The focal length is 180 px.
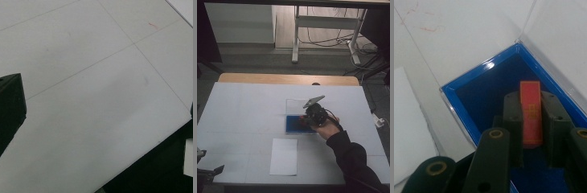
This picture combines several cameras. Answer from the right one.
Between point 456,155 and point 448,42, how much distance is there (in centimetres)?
11.7

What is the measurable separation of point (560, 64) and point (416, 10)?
6.95 inches

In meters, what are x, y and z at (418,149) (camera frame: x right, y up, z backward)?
(-0.058, -0.043, -0.152)

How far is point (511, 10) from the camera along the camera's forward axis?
0.657 ft

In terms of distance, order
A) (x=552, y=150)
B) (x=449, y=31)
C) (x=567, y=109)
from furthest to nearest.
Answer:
(x=449, y=31) → (x=567, y=109) → (x=552, y=150)

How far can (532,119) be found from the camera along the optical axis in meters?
0.09

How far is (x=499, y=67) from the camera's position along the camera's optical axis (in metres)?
0.16

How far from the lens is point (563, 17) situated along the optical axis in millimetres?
187

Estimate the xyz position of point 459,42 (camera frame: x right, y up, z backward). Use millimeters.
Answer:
(-32, 58, -192)

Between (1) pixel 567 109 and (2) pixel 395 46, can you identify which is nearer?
(1) pixel 567 109

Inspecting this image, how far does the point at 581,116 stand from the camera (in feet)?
0.42

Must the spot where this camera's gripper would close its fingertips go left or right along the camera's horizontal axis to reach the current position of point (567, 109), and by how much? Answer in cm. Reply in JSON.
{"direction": "right", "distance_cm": 3.8}

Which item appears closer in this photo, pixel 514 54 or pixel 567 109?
pixel 567 109

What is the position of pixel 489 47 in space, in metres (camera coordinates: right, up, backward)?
(-0.001, 0.051, -0.184)

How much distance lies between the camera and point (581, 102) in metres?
0.15

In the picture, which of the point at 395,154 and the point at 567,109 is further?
the point at 395,154

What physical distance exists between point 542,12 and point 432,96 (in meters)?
0.15

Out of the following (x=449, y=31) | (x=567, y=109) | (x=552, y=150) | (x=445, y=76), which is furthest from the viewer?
(x=449, y=31)

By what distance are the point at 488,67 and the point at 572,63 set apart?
8.4 cm

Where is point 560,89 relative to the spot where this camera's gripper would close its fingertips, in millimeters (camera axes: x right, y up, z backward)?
(34, 12, -27)

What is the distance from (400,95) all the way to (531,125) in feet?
0.45

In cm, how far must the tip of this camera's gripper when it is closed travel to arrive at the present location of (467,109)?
5.4

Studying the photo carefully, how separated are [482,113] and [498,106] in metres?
0.01

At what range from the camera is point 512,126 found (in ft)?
0.25

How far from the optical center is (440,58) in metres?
0.19

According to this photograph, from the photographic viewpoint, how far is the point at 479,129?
13.8cm

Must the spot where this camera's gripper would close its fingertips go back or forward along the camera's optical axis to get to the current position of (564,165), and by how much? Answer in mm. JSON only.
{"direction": "back", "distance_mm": 37}
